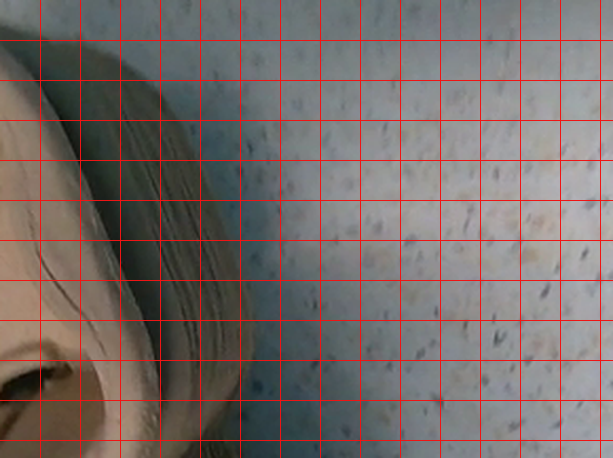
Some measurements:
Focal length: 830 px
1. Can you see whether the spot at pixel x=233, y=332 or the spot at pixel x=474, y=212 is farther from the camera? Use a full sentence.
From the camera's viewpoint, the farther of the spot at pixel x=233, y=332 and the spot at pixel x=474, y=212 is the spot at pixel x=474, y=212.
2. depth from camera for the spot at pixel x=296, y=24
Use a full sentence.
The spot at pixel x=296, y=24 has a depth from the camera of 231 millimeters.
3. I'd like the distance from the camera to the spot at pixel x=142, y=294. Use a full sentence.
In this image, the depth of the spot at pixel x=142, y=294 is roughly 140 millimeters.
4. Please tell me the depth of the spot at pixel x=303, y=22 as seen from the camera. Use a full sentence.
Looking through the camera, the spot at pixel x=303, y=22 is about 231 millimeters away.
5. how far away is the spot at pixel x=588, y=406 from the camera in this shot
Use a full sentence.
The estimated depth of the spot at pixel x=588, y=406 from the camera is 223 millimeters.
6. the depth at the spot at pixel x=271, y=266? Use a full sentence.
In camera coordinates, the spot at pixel x=271, y=266 has a depth of 235 millimeters.
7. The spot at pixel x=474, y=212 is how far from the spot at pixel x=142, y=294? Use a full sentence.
The direct distance between the spot at pixel x=142, y=294 and the spot at pixel x=474, y=212 works out to 112 millimeters.
